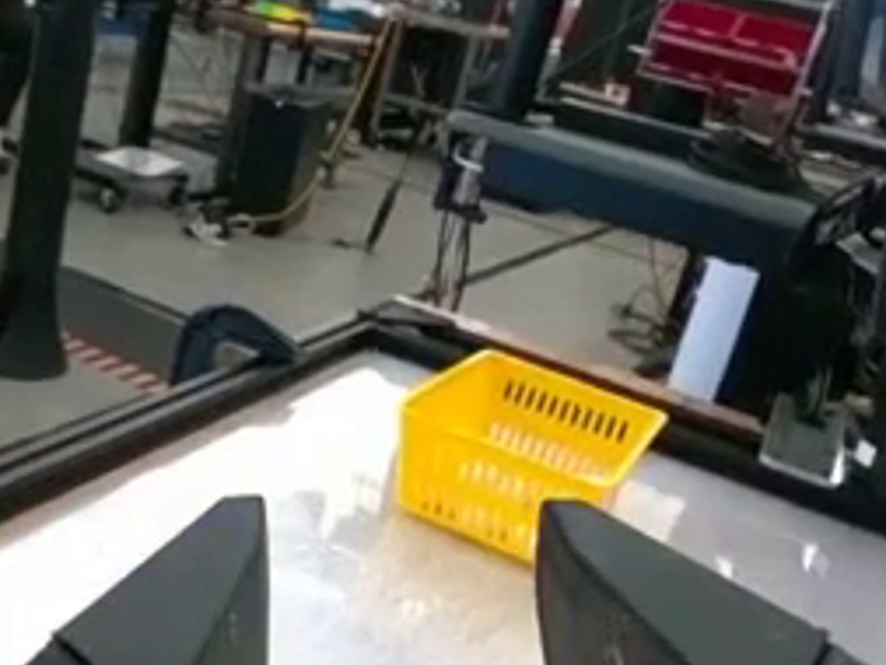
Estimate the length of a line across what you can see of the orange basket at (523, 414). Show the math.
True size ≈ 10.4 cm
Opposite edges: (404, 415), (610, 493)
Size in pixels = √((610 − 404)² + (493 − 415)²) = 220 px
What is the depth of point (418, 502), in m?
0.572
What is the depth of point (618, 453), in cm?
65.4
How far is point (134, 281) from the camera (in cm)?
381.8
